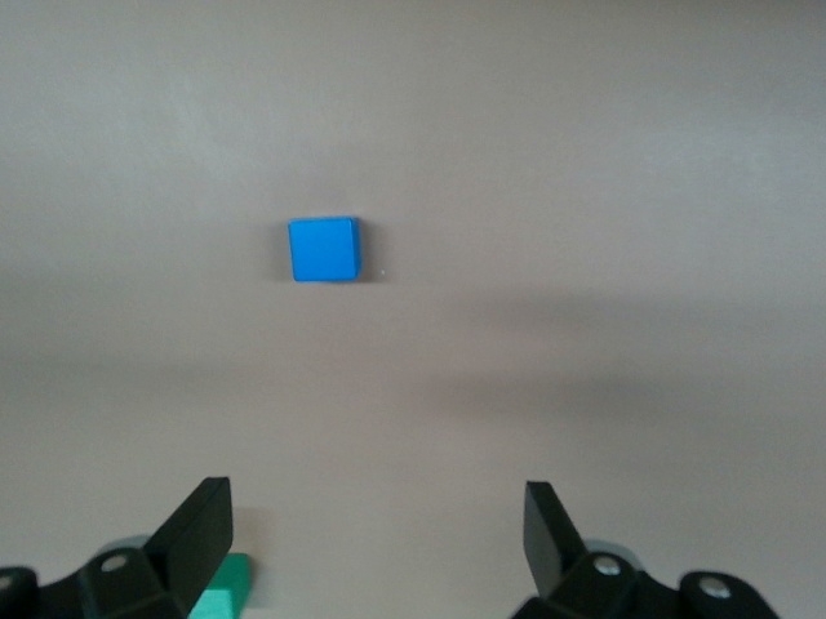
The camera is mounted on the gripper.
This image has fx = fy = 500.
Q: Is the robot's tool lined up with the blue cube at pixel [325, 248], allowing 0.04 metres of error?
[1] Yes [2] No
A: 2
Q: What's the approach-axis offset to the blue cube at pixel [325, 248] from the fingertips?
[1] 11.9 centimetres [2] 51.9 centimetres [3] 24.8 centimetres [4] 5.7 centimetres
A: 3
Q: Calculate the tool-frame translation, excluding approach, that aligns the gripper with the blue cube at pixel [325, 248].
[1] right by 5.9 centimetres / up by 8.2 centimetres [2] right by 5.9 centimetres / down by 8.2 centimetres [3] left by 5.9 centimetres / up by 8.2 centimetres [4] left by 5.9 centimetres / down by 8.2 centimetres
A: 3
